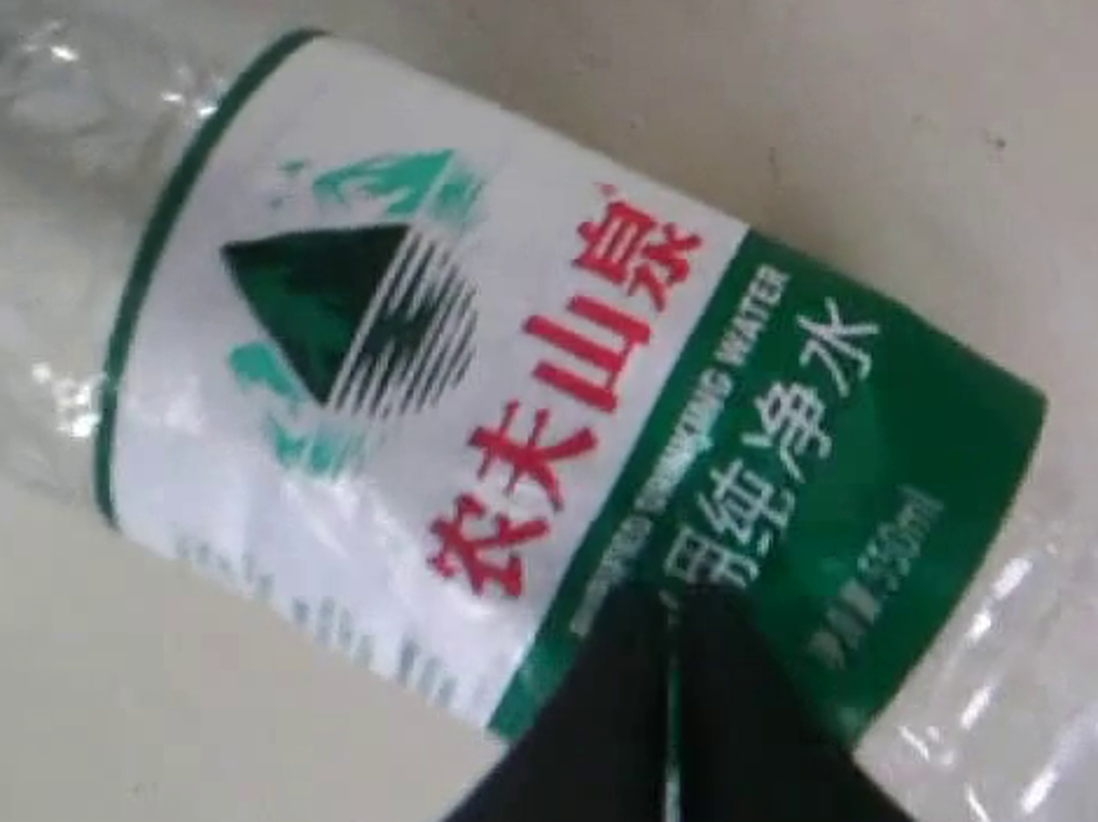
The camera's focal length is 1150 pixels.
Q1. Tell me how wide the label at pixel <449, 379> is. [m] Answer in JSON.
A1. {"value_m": 0.059}

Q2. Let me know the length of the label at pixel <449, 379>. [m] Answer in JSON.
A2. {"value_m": 0.087}

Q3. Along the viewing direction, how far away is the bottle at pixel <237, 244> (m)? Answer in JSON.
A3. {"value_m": 0.116}

